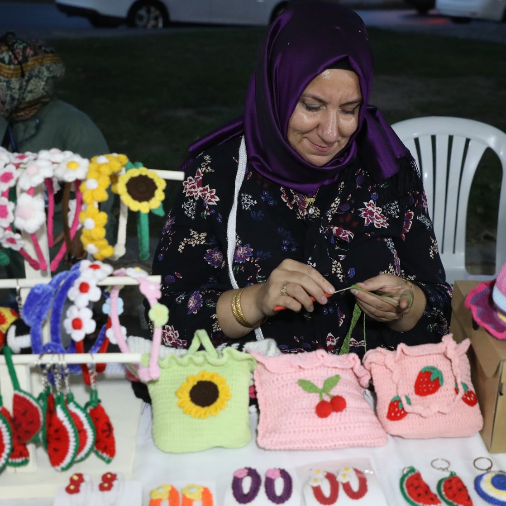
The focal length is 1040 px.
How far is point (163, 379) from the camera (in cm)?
162.0
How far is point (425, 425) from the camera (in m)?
1.649
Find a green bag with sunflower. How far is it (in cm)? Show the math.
Position in the image: (201, 398)
Edges: (179, 451), (226, 348)
Size in the image = √((226 - 179)² + (451 - 348)²) = 113 px
Physical size ≈ 17.7 cm
Distance = focal length · physical size / size in the image = 1040 · 17.7 / 113 = 162.9 cm
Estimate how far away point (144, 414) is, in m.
1.698
